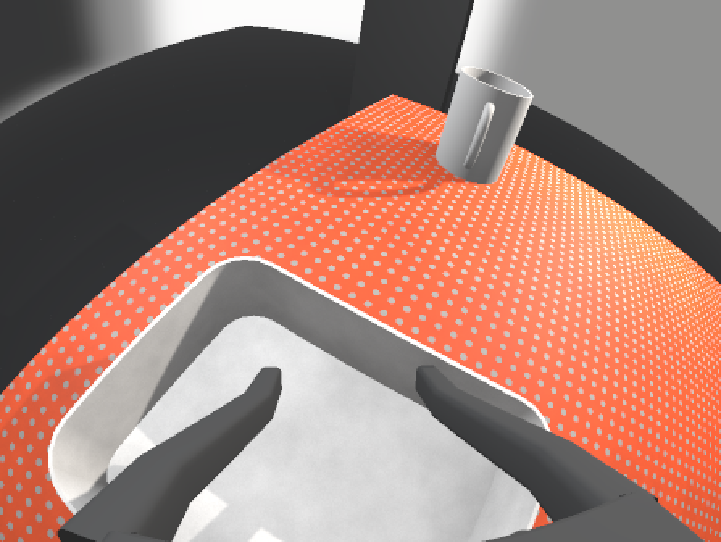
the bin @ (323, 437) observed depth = 17.2 centimeters.
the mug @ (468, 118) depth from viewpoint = 32.8 centimeters.
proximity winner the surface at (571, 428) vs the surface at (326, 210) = The surface at (571, 428).
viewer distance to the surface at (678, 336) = 27.4 centimeters.
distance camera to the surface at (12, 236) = 116.3 centimeters.
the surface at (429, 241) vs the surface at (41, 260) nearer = The surface at (429, 241).
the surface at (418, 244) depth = 28.9 centimeters.
